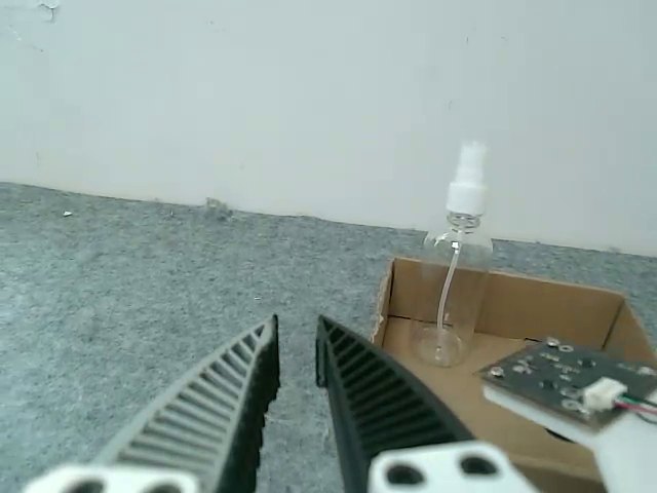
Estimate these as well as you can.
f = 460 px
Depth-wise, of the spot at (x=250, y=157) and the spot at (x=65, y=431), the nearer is the spot at (x=65, y=431).
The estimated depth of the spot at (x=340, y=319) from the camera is 37.4 centimetres.
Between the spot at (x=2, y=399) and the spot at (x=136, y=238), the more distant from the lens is the spot at (x=136, y=238).
